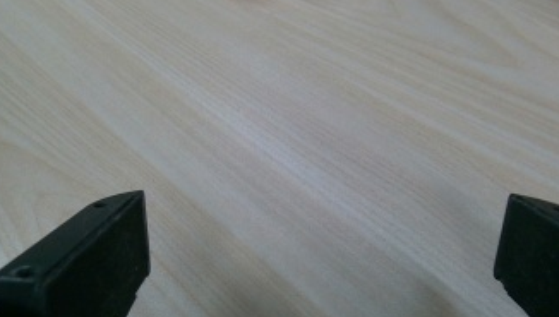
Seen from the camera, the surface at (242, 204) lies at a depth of 134 millimeters.
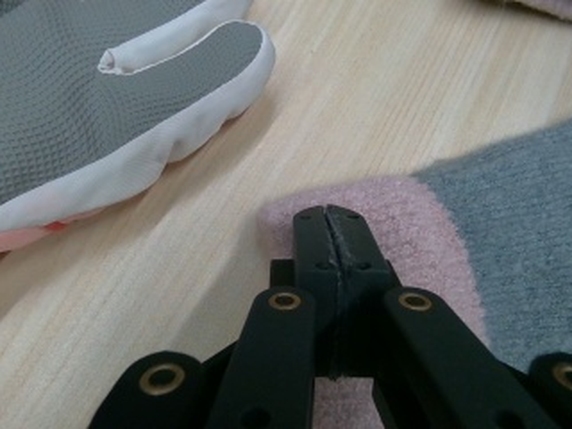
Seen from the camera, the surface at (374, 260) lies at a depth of 83 millimeters.
